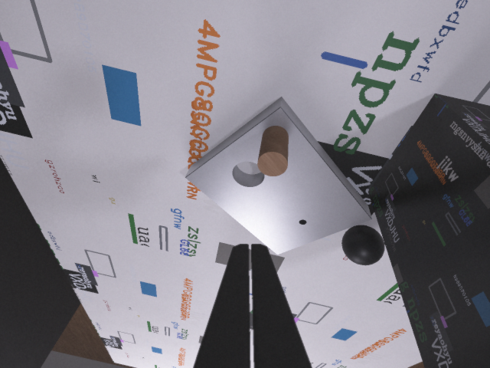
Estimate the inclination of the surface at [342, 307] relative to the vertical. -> 90°
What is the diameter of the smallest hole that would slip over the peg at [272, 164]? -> 2 centimetres
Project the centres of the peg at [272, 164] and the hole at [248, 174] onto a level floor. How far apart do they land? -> 4 centimetres
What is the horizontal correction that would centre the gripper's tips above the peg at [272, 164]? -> 2 centimetres
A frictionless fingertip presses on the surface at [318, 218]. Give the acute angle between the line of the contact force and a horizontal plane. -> 90°
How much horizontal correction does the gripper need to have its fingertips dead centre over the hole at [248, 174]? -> 6 centimetres
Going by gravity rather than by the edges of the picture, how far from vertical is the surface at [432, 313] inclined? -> 0°
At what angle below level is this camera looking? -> 49°
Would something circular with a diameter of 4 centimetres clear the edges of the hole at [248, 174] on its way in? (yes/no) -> no
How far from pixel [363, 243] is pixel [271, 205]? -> 9 centimetres
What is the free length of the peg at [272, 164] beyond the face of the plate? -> 4 centimetres
